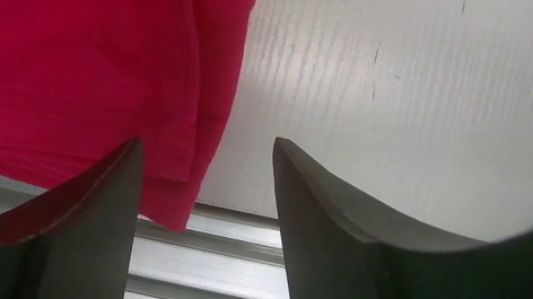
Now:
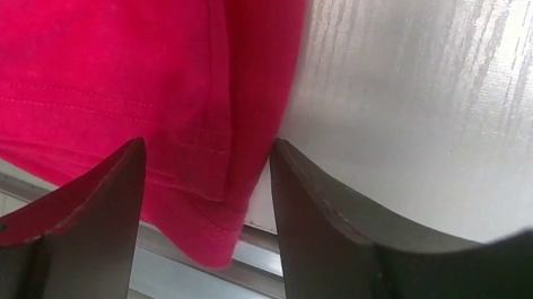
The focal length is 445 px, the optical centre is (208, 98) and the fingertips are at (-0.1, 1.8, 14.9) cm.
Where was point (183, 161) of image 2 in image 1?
[151, 156]
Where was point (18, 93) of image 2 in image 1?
[2, 103]
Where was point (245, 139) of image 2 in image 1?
[203, 139]
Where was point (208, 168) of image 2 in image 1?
[178, 161]
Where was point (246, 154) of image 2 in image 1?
[203, 150]
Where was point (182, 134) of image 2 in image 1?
[155, 137]
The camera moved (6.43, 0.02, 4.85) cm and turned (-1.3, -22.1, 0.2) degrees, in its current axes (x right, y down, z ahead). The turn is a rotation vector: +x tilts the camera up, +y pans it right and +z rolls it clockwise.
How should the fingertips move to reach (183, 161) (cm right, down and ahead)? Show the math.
Match in image 1: (151, 156)
Lens distortion: small
Without the rotation = (151, 156) rotated by (1.3, 22.1, -0.2) degrees = (326, 147)
Shift in x = 326 - 183 = 143 px
Pixels from centre = 326 - 208 = 118 px
Depth = (focal length * move right - pixels from centre * move ahead) / shift = (445 * 6.43 - 118 * 4.85) / 143 = (2861.35 - 572.3) / 143 = 2289.05 / 143 = 16.0 cm
Right of the camera = (x - centre x) * depth / focal length = (183 - 208) * 16.0 / 445 = -0.9 cm
Down from the camera = (y - centre y) * depth / focal length = (161 - 98) * 16.0 / 445 = 2.3 cm
Offset = (right, down, depth) - fingertips = (-0.9, 2.3, 16.0) - (-0.1, 1.8, 14.9) = (-0.8, 0.5, 1.1) cm
If I closed now, would that point be between the fingertips? maybe
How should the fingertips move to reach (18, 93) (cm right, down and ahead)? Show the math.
Match in image 1: (2, 103)
Lens distortion: small
Without the rotation = (2, 103) rotated by (1.3, 22.1, -0.2) degrees = (187, 93)
Shift in x = 187 - 18 = 169 px
Pixels from centre = 187 - 208 = -21 px
Depth = (focal length * move right - pixels from centre * move ahead) / shift = (445 * 6.43 - (-21) * 4.85) / 169 = (2861.35 - (-101.85)) / 169 = 2963.2 / 169 = 17.5 cm
Right of the camera = (x - centre x) * depth / focal length = (18 - 208) * 17.5 / 445 = -7.5 cm
Down from the camera = (y - centre y) * depth / focal length = (93 - 98) * 17.5 / 445 = -0.2 cm
Offset = (right, down, depth) - fingertips = (-7.5, -0.2, 17.5) - (-0.1, 1.8, 14.9) = (-7.4, -2.0, 2.6) cm
If I closed now, would that point be between the fingertips? no
